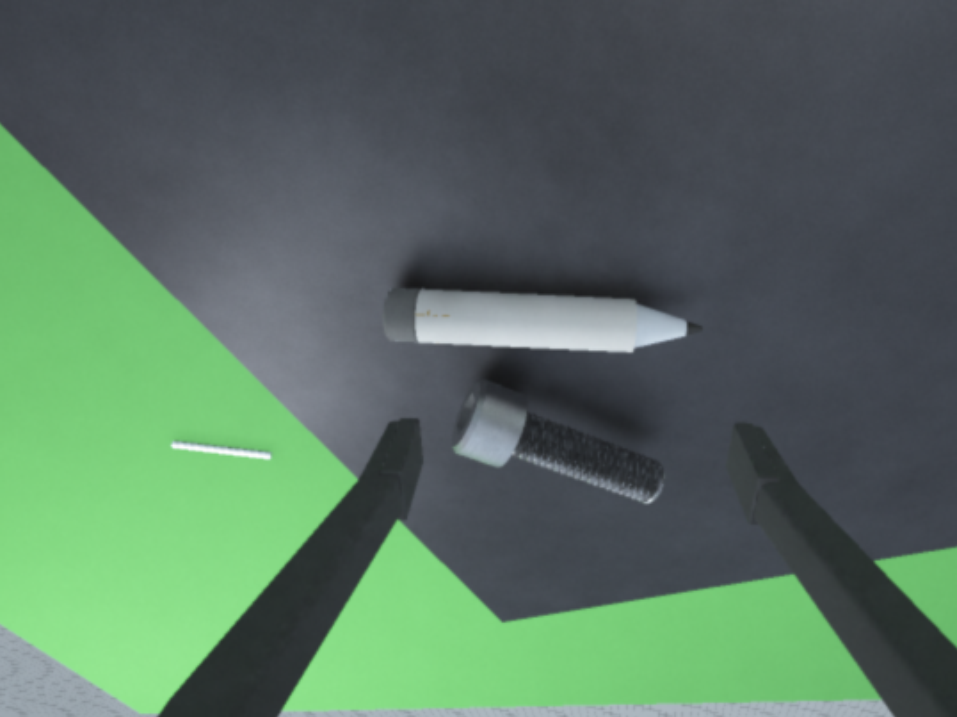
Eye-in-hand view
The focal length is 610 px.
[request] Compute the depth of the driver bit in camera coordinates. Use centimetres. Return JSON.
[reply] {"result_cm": 28.3}
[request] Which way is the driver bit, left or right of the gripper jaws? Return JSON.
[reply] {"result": "left"}
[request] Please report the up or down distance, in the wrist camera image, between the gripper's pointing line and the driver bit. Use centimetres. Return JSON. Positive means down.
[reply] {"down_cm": 6.4}
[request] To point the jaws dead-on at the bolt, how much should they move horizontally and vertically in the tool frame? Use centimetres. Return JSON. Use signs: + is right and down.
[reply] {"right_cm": -0.8, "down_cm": 3.9}
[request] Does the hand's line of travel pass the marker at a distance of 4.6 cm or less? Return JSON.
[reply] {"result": true}
